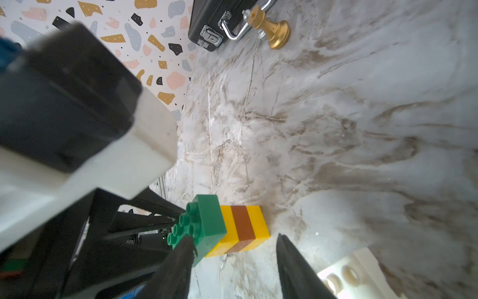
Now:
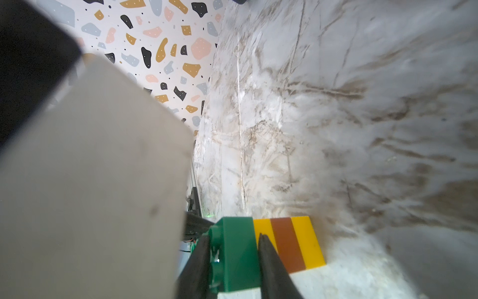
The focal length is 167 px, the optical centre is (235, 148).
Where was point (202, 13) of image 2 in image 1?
[178, 52]
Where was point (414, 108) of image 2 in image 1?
[307, 127]
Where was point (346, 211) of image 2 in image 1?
[280, 195]
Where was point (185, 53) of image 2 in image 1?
[161, 83]
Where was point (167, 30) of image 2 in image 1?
[145, 63]
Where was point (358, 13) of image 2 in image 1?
[281, 72]
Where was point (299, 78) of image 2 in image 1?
[251, 109]
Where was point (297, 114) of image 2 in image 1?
[251, 133]
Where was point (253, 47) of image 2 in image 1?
[221, 84]
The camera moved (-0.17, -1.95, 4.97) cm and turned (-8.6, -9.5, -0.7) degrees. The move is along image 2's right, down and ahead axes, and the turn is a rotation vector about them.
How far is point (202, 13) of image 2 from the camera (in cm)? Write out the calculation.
Match in image 1: (178, 52)
Lens distortion: small, but non-square pixels can throw off triangulation
Estimated depth ≈ 47.8 cm
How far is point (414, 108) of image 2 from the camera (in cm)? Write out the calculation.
Match in image 1: (307, 127)
Lens distortion: small
Corrected for the turn = (307, 127) rotated by (8.6, 9.5, 0.7) degrees = (346, 99)
Parallax in x = 346 − 414 = -68 px
Pixels from centre = 346 − 235 = 111 px
Depth = (focal length × move right − pixels from centre × move ahead) ÷ parallax = (167 × (-0.17) − 111 × 4.97) ÷ (-68) = (-28.39 − 551.67) ÷ (-68) = -580.06 ÷ (-68) = 8.5 cm
